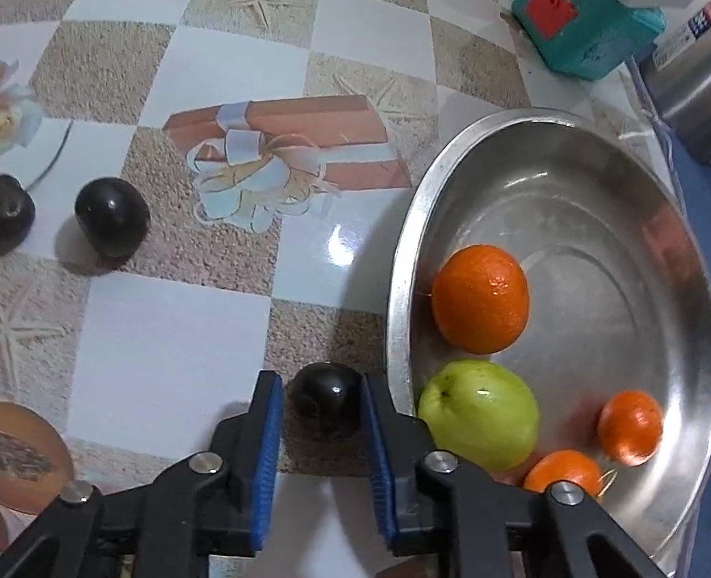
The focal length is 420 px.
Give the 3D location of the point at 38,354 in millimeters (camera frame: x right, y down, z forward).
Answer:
(-110, 24, 116)

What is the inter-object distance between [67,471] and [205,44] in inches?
7.39

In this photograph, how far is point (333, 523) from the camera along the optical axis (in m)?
0.134

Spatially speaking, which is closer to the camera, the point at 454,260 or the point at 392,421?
the point at 392,421

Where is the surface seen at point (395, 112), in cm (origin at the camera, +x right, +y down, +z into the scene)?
(2.0, -8.2, 18.4)

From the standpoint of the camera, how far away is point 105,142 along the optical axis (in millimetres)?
140

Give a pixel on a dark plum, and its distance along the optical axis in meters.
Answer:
[327,399], 0.125 meters

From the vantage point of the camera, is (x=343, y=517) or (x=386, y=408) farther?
(x=343, y=517)

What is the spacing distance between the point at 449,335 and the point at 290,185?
8.3 centimetres

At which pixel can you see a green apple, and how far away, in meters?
(478, 415), 0.122 meters

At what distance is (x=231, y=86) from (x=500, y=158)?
12.2 centimetres

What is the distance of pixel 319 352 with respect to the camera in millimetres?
149

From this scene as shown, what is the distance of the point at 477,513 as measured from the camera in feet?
0.215

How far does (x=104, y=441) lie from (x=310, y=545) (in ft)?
0.264

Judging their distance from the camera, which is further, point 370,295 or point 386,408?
point 370,295

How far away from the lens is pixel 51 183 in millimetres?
130

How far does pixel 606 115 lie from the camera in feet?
0.830

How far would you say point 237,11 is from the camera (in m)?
0.173

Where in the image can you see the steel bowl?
(683, 243)

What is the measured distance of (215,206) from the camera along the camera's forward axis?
0.149 metres
